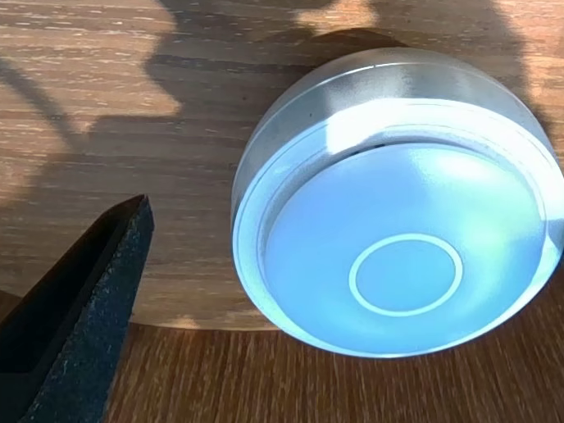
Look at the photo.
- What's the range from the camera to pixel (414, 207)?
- around 10.7 centimeters
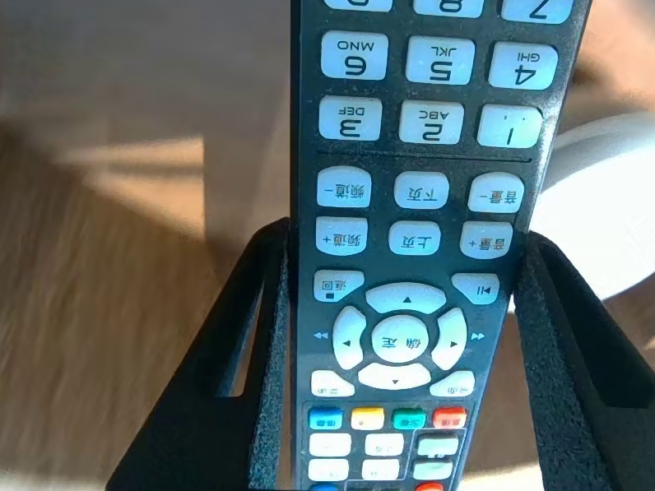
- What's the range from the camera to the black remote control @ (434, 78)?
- around 10.3 centimeters
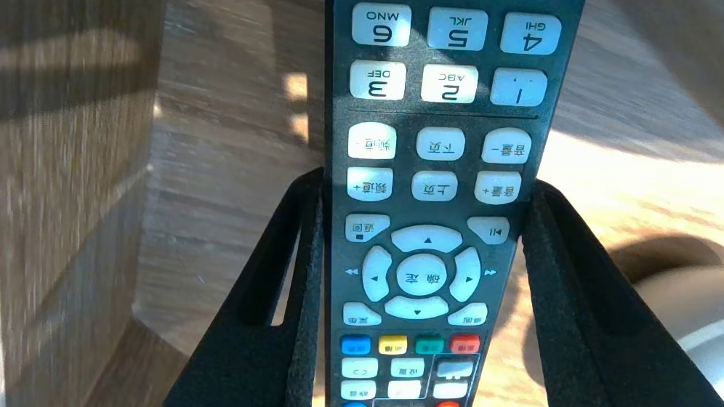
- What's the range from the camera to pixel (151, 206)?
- around 13.7 centimeters
